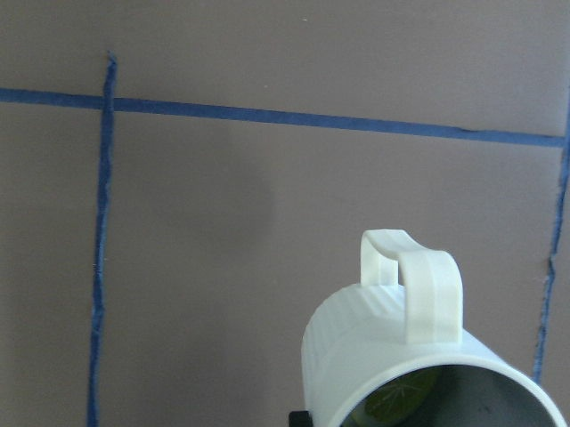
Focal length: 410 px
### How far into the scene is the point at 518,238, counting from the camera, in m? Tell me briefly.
The distance from the camera to the point at 518,238 is 0.377 metres.

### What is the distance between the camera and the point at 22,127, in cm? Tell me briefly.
The point at 22,127 is at a depth of 30.7 centimetres.

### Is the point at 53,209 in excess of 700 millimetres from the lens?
Nope

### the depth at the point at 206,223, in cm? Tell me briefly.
In this image, the depth of the point at 206,223 is roughly 33.3 centimetres.

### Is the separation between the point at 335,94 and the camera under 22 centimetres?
Nope

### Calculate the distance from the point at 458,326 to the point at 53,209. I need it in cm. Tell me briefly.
Taking depth into account, the point at 458,326 and the point at 53,209 are 29.6 centimetres apart.

